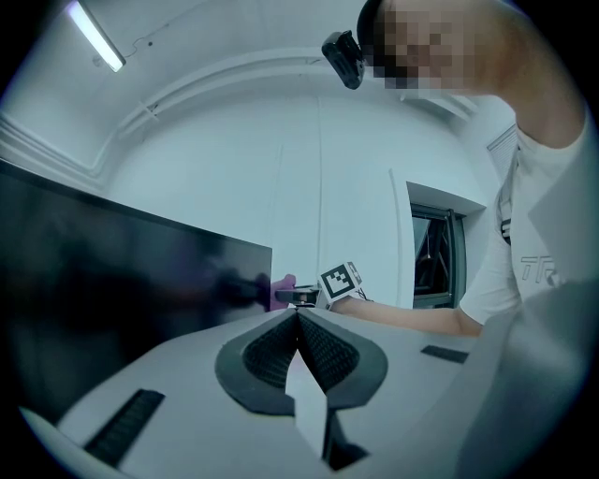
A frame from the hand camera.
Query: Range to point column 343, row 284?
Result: 25.4 centimeters.
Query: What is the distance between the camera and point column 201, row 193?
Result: 99.3 centimeters.
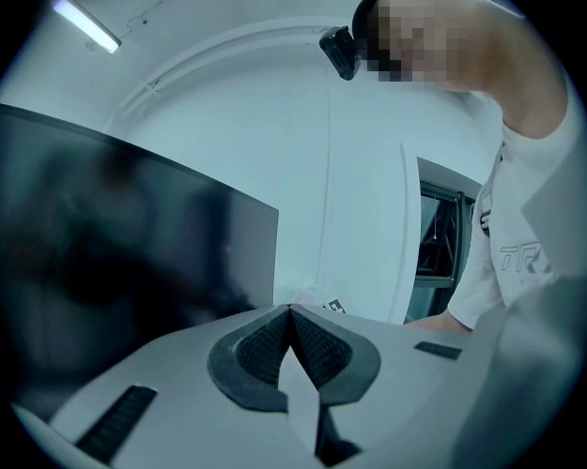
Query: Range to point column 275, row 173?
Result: 90.3 centimeters.
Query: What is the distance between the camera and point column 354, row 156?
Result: 82.9 centimeters.
